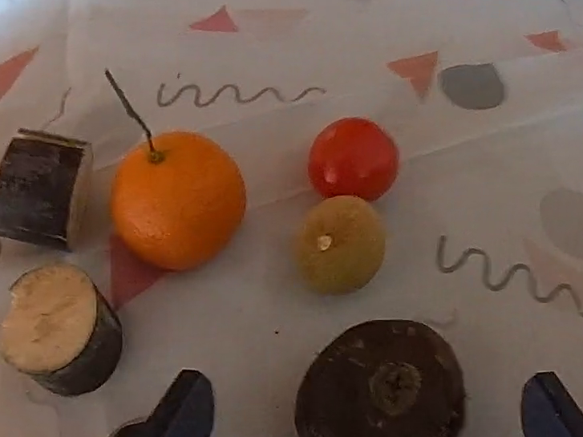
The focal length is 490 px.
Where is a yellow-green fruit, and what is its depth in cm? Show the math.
Position in the image: (338, 244)
Endpoints: (339, 196), (339, 294)
Apparent span = 294 - 196 = 98 px
True span ≈ 2.8 cm
Distance from the camera = focal length × true span / apparent span = 490 × 2.8 / 98 = 14.0 cm
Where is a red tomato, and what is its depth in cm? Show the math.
Position in the image: (353, 159)
Endpoints: (307, 155), (399, 161)
Apparent span = √((399 - 307)² + (161 - 155)²) = 92 px
True span ≈ 2.9 cm
Distance from the camera = focal length × true span / apparent span = 490 × 2.9 / 92 = 15.4 cm
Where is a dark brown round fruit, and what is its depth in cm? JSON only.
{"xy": [381, 402], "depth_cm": 11.2}
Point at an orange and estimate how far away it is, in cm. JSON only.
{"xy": [177, 198], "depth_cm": 12.4}
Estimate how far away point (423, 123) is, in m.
0.185
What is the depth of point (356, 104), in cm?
18.6
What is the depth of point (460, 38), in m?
0.217
